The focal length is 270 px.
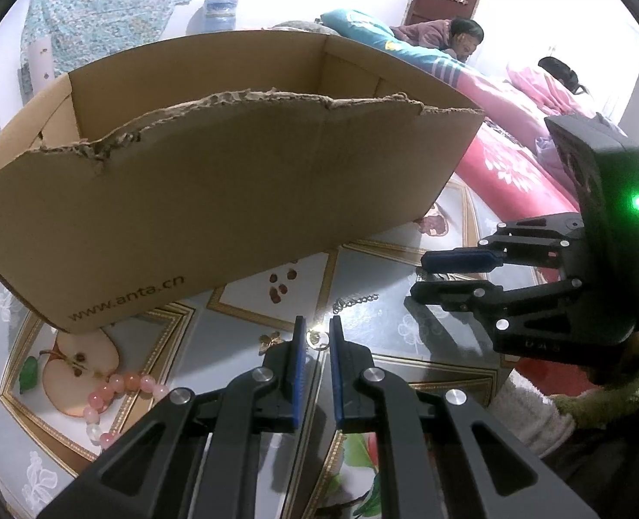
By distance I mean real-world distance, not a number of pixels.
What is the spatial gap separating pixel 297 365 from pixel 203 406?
0.115 ft

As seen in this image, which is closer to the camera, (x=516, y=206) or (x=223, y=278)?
(x=223, y=278)

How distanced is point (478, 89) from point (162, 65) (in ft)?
2.216

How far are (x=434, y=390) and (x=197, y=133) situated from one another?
0.559 ft

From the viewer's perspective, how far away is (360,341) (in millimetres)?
146

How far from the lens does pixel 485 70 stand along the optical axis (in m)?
1.709

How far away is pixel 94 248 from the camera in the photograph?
77mm

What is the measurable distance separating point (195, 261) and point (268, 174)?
57mm

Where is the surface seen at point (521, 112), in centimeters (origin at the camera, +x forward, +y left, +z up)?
(44.0, -50.2, 36.5)

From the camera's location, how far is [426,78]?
6.52 inches

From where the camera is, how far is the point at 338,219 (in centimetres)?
15.5

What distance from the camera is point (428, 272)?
0.182m

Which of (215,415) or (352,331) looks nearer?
(215,415)

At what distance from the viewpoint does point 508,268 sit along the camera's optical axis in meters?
0.211

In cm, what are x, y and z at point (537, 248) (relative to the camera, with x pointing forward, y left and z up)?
(12.9, -14.1, 0.7)

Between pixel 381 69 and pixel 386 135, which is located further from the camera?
pixel 381 69

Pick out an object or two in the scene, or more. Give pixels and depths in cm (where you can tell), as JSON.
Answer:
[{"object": "open cardboard box", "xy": [212, 192], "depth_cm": 9.3}, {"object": "bed", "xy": [442, 65], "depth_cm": 50.2}, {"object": "pink bead bracelet", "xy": [117, 395]}, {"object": "silver chain", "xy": [351, 302]}, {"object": "small gold ring", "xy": [317, 340]}]

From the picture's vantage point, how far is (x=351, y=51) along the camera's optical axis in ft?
0.703
